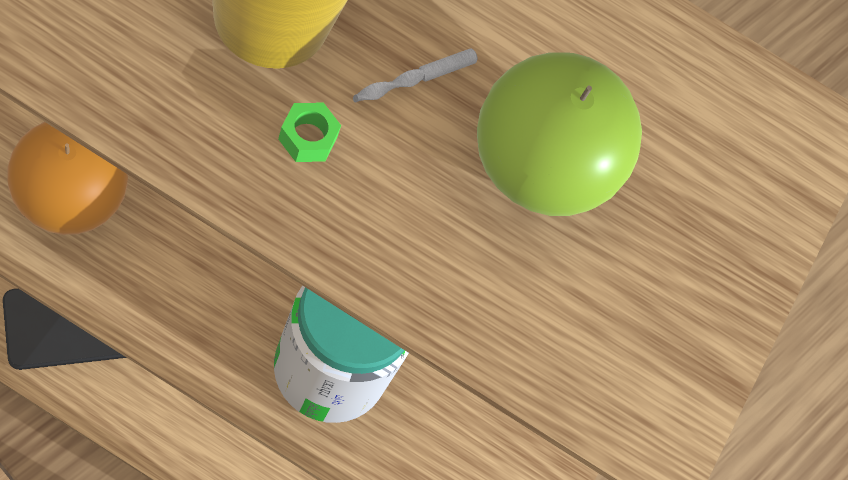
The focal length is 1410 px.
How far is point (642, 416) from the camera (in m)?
0.681
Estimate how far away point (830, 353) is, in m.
1.352
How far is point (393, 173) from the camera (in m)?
0.703
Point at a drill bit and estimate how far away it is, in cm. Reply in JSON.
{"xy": [419, 75], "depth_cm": 72.1}
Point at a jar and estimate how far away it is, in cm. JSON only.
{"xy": [332, 361], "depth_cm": 82.7}
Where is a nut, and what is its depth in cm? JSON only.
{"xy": [314, 118], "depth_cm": 69.8}
